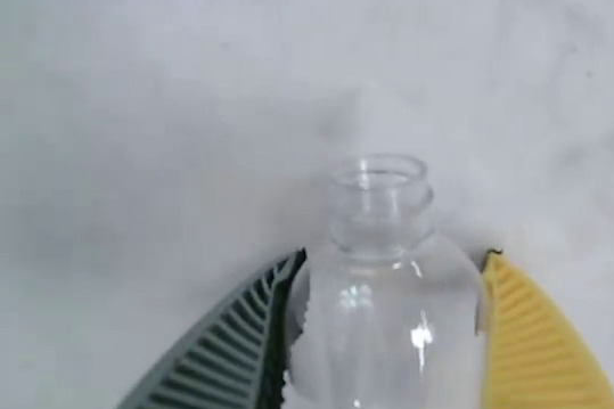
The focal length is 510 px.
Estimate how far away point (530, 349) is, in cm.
9.4
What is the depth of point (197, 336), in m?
0.10
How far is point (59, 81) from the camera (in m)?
0.11
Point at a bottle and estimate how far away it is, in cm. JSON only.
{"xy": [395, 312], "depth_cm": 10.6}
